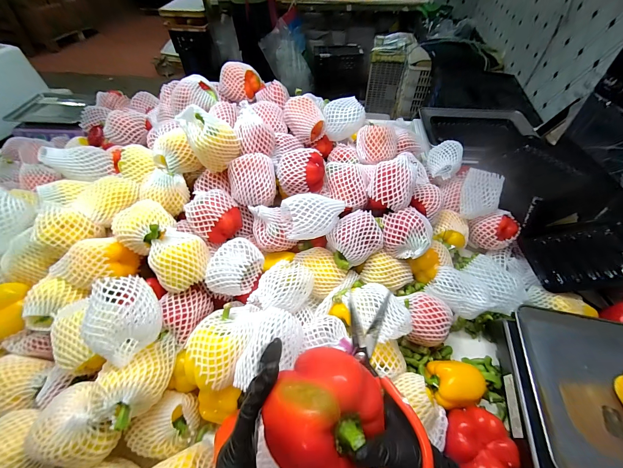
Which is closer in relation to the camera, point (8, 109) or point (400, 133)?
point (400, 133)

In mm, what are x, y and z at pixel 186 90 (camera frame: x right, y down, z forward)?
(-297, -338, 636)

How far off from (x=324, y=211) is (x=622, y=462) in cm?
53.0

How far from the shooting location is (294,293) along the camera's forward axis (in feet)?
1.656

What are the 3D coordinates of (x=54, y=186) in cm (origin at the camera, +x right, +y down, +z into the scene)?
(-53.5, -9.8, 55.8)

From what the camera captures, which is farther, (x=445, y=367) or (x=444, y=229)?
(x=444, y=229)

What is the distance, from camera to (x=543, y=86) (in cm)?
120.6

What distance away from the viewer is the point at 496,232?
1.945 ft

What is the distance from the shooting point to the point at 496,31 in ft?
5.630

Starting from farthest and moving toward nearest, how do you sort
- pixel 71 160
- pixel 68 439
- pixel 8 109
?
pixel 8 109 → pixel 71 160 → pixel 68 439

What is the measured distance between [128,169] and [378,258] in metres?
0.574

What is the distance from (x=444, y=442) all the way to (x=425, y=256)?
12.71 inches

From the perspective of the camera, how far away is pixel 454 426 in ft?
1.330

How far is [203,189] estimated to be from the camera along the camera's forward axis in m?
0.598

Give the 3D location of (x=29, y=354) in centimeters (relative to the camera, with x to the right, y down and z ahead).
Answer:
(-49.8, 21.3, 47.4)

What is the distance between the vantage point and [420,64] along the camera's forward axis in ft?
5.213

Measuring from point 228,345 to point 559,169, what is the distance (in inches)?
30.82

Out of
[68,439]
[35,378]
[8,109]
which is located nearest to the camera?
[68,439]

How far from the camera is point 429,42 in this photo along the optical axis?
167.7 centimetres

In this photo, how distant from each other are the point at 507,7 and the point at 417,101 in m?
0.740

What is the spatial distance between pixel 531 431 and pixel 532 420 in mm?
14

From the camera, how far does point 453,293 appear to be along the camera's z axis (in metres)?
0.506
